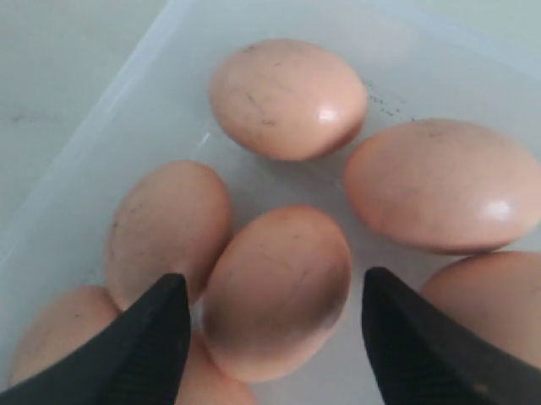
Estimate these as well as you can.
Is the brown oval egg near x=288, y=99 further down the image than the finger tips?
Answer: no
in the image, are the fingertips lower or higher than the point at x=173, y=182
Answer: lower
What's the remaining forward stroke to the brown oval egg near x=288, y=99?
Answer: around 36 mm
